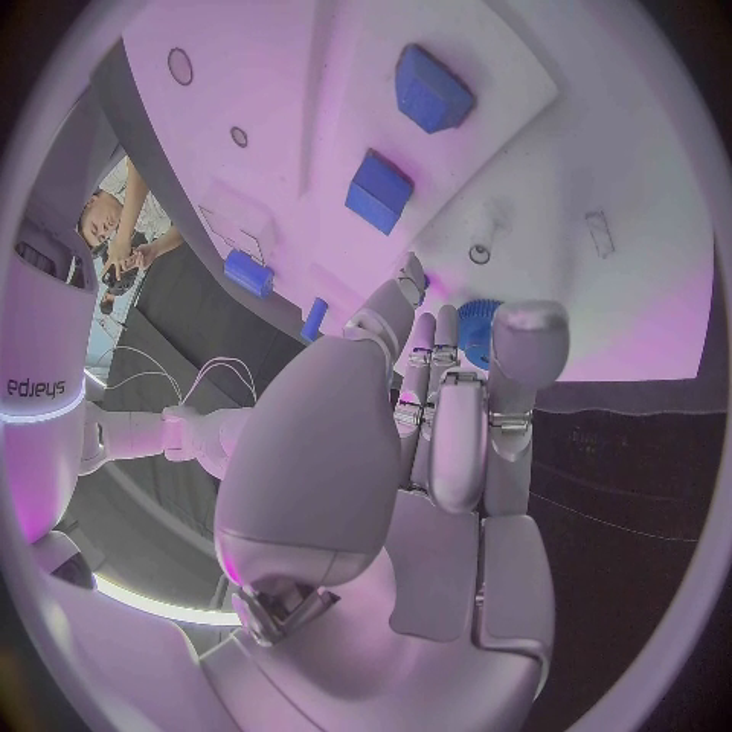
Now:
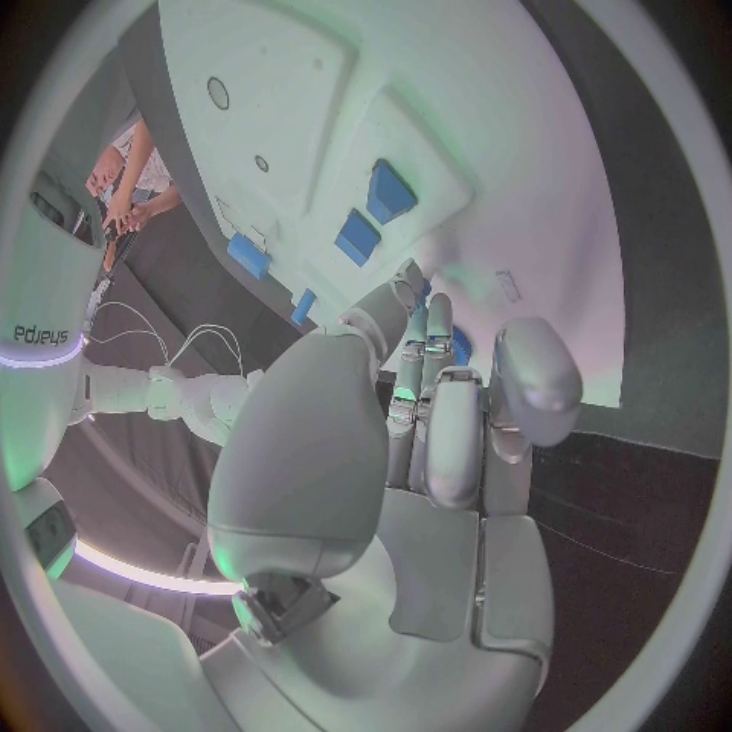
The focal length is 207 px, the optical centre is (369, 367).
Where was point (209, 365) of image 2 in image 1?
[230, 399]
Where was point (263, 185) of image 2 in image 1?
[245, 167]
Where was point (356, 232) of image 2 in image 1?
[376, 181]
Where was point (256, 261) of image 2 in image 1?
[257, 277]
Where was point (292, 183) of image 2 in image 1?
[279, 148]
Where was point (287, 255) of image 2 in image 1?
[289, 261]
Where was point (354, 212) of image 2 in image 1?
[371, 154]
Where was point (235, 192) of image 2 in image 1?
[219, 194]
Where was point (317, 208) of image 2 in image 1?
[317, 175]
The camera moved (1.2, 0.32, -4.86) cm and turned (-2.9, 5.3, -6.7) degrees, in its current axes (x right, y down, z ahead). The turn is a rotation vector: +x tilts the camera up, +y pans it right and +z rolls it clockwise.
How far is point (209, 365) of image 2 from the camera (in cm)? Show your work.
In image 1: (230, 399)
Lens distortion: too large to triangulate
Estimated depth: about 108.8 cm
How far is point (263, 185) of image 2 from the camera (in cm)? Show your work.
In image 1: (245, 167)
Lens distortion: too large to triangulate
Estimated depth: about 13.4 cm
